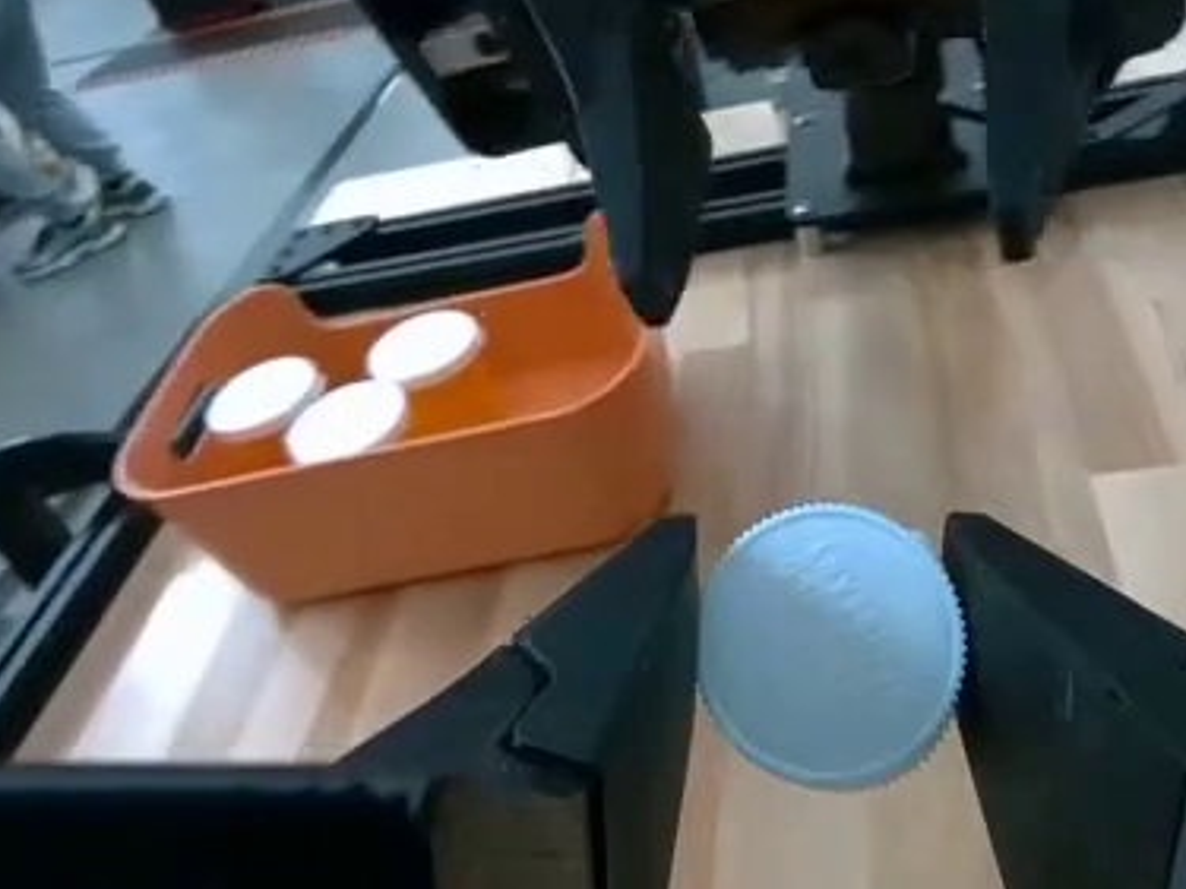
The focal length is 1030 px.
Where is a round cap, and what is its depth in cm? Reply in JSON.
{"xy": [279, 384], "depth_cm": 40.9}
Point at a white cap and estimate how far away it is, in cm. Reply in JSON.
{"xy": [830, 618], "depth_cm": 9.4}
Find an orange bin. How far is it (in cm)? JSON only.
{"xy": [539, 485], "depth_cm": 36.2}
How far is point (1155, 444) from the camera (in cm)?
37.3
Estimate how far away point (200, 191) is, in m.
3.084
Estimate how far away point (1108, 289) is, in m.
0.451
